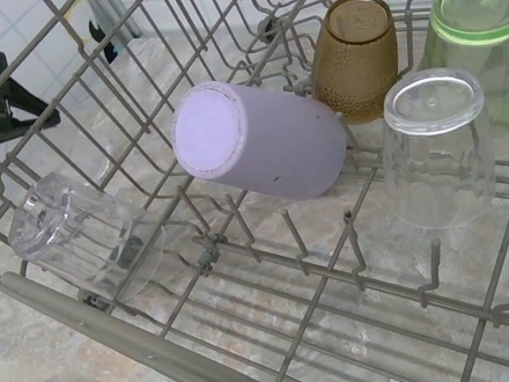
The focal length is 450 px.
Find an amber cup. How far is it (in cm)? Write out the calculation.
Position in the image: (356, 58)
Endpoints: (314, 57), (397, 61)
Apparent size = sqrt((397 - 314)**2 + (61 - 57)**2) = 83 px
Actual size ~ 6.4 cm
Distance from the camera = focal length * actual size / apparent size = 450 * 6.4 / 83 = 34.7 cm
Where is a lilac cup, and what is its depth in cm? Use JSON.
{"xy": [264, 138], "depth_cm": 28.4}
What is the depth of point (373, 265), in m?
0.360
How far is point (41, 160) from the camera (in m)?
0.656
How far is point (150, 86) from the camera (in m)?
0.651
